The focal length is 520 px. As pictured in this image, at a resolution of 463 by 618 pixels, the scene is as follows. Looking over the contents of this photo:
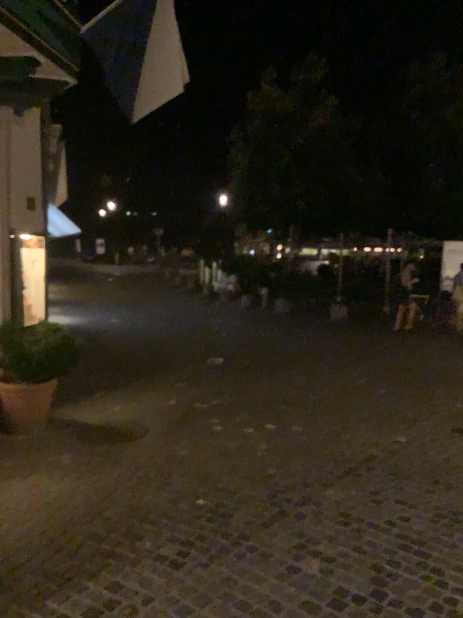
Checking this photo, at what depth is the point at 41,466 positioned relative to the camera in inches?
159

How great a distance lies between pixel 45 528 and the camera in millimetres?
3113

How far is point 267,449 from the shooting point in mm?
4543

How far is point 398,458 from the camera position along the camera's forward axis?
441 cm

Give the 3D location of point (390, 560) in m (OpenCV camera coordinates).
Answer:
(0.89, 1.43, 2.88)

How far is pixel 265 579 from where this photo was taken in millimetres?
2658

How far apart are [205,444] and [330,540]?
5.86 ft

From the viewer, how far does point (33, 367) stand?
4664mm

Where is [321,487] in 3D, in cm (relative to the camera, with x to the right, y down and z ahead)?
(66, 135, 379)

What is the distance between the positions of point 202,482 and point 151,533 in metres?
0.77

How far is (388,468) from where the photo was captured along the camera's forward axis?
4.19 metres

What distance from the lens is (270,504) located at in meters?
3.49

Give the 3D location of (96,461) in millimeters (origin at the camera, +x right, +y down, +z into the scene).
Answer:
(-1079, 1277, 4188)

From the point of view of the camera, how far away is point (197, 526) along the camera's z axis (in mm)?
3174
